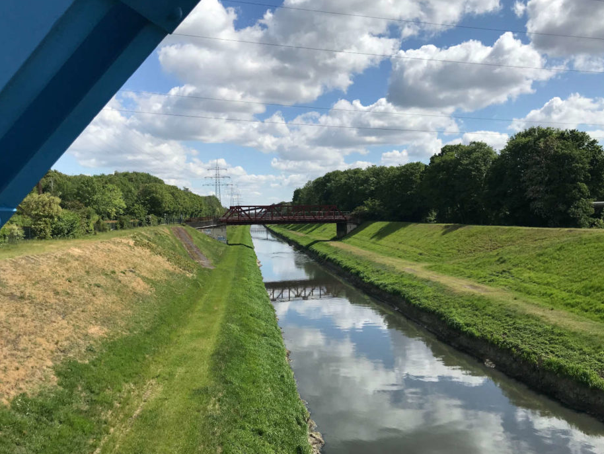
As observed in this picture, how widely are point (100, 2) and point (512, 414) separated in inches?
641

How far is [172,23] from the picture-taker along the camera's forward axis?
115 inches

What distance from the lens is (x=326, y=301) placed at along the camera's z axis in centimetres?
3226

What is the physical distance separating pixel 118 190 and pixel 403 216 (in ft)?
157

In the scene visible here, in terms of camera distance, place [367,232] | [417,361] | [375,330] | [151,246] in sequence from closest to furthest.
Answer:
[417,361] < [375,330] < [151,246] < [367,232]

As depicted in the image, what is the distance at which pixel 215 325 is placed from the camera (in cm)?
1865

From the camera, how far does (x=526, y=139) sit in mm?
44980

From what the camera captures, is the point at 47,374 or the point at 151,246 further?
the point at 151,246

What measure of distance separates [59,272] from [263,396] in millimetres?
11211

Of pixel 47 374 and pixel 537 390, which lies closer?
pixel 47 374

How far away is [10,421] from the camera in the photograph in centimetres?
894

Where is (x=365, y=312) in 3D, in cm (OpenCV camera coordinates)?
(428, 571, 2808)

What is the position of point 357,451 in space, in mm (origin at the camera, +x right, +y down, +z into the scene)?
(1572, 6390, 11847)

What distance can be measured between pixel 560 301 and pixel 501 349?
223 inches

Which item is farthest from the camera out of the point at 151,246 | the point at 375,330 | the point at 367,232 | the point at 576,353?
the point at 367,232

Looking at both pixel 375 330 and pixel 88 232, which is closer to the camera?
pixel 375 330

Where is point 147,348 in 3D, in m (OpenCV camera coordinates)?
(-5.76, 4.52, 15.52)

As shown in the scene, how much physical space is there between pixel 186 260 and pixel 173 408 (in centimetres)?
2463

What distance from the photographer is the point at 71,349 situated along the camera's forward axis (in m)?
12.9

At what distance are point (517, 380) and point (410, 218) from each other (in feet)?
183

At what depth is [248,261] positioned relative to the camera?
150 ft

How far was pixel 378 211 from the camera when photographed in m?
74.1

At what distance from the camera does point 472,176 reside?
178ft
